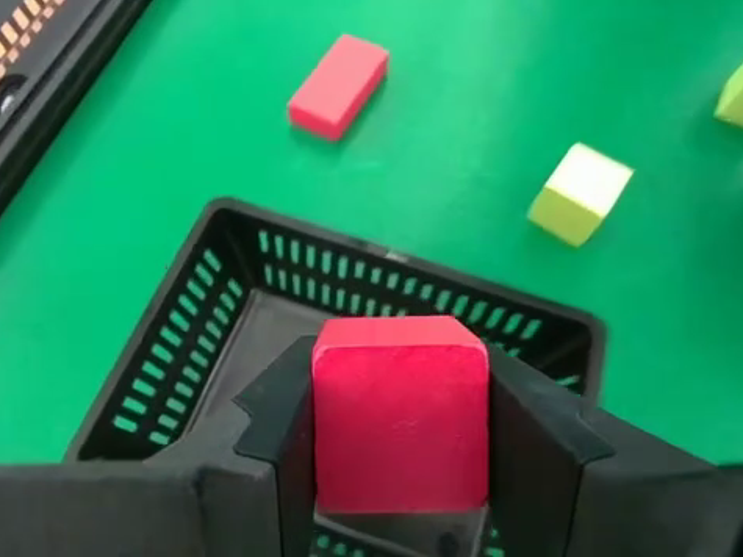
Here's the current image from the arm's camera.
If you extend the line from the pale yellow block at (584, 188) through the red block at (340, 85) beyond the red block at (340, 85), does it keep heading right or left horizontally? -> Left.
Spin the picture a full turn in its own plane. Which side of the red block at (340, 85) is the pale yellow block at (584, 188) on then, right or left? -> Right.
